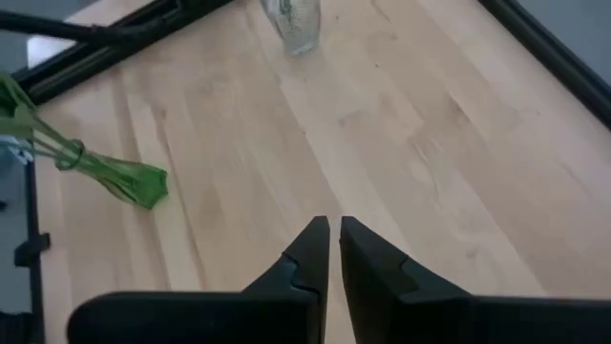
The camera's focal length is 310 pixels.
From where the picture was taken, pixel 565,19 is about 38.5 cm away.
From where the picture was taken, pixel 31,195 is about 48.5 cm away.
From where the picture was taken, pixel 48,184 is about 48.7 cm away.
